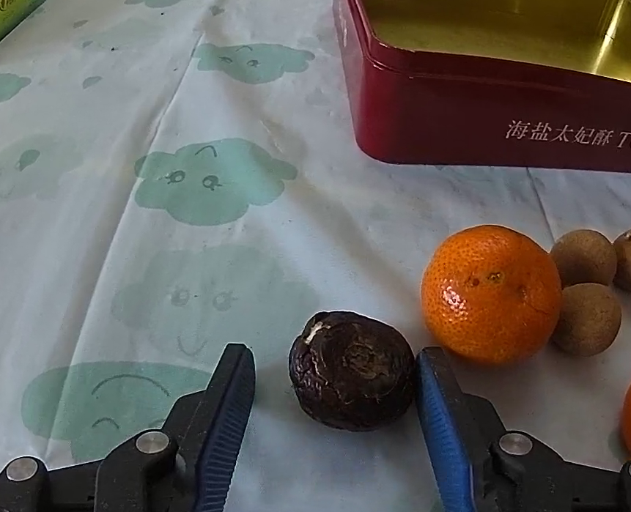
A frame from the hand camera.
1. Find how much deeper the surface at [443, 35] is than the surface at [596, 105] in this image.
102 mm.
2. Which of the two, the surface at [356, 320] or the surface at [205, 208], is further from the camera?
The surface at [205, 208].
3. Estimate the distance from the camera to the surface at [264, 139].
184 mm.
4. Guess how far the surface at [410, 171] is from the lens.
178 mm.
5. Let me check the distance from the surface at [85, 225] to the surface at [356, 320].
113 mm.
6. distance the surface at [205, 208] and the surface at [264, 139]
42 mm.
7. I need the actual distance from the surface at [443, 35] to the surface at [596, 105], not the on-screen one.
133 mm.
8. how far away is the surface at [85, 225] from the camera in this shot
159 mm.
